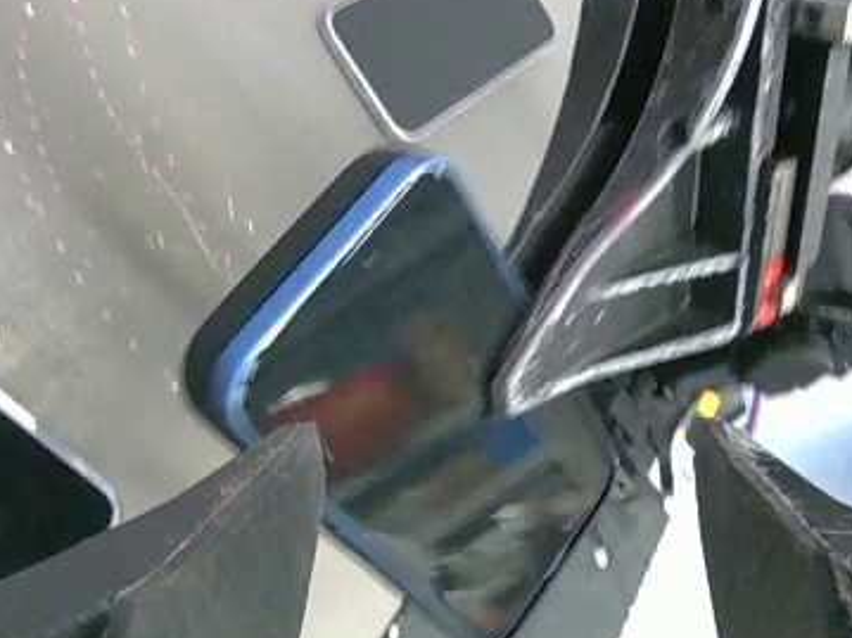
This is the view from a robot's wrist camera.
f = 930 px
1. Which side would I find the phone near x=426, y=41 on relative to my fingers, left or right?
The answer is left.
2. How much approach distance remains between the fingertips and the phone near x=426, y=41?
About 0.326m, forward only.
